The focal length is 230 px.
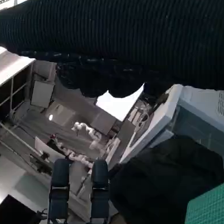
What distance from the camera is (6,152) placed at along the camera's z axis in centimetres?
468.3

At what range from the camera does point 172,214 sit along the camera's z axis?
1374mm

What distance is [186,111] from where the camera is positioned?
1.90 metres

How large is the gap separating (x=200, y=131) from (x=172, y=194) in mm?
844

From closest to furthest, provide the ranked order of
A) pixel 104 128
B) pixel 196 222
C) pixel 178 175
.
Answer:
pixel 196 222
pixel 178 175
pixel 104 128

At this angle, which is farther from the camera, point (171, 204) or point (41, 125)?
point (41, 125)

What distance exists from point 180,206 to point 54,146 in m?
4.16

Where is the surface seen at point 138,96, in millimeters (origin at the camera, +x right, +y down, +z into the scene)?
(243, -143, 2190)

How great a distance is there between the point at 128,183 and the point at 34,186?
3844 mm

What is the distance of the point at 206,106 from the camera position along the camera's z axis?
191.0 centimetres

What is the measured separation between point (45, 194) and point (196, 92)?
3889 mm

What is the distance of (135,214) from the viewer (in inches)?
61.29

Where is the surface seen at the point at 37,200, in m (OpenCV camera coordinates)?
(-1.514, 1.799, 4.554)

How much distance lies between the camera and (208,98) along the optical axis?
78.34 inches

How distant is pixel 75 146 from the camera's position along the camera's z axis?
16.894 feet

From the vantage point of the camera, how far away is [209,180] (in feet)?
4.33

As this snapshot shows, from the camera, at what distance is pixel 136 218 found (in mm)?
1560

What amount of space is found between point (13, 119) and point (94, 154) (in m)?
1.99

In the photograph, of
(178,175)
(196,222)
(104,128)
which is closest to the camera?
(196,222)

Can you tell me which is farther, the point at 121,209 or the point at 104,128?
the point at 104,128

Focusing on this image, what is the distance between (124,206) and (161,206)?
0.29 m

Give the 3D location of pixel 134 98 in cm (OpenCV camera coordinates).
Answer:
(21.4, -12.9, 221.8)

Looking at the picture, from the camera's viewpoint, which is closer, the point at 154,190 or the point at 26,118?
the point at 154,190
